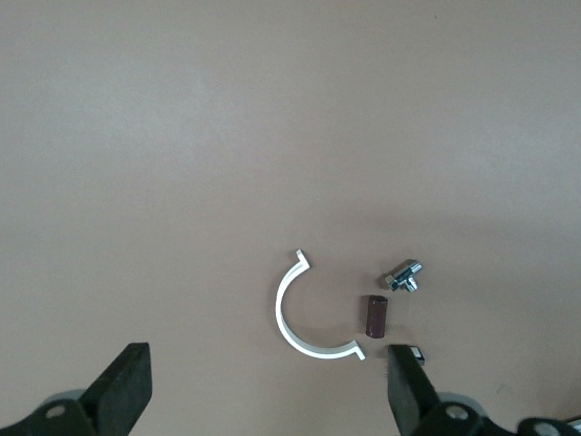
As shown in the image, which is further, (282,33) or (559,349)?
(559,349)

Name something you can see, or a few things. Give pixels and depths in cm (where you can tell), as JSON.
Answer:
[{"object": "brown cylinder", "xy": [377, 315], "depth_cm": 63.0}, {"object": "metal fitting", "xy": [406, 273], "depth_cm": 62.3}, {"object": "white half-ring clamp", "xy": [291, 334]}]

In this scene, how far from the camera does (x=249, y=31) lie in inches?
23.24

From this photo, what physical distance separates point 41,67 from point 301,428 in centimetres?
69.6

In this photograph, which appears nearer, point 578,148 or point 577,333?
point 578,148

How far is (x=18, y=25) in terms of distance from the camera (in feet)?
1.925

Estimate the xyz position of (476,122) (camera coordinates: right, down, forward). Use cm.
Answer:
(28.3, -14.6, 61.1)

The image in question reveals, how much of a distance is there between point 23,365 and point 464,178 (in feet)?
2.505

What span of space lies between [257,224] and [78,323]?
1.082 ft

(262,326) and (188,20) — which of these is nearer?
(188,20)

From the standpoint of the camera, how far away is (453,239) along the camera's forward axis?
0.636 m

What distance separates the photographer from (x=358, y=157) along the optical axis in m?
0.617

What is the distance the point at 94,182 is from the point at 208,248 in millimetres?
199

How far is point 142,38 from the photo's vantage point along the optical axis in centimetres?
59.1

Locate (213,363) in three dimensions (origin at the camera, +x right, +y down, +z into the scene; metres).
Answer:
(-0.125, 0.236, 0.662)

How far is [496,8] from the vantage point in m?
0.588

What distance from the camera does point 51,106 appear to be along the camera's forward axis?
1.980ft

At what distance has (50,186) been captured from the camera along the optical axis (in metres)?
0.620
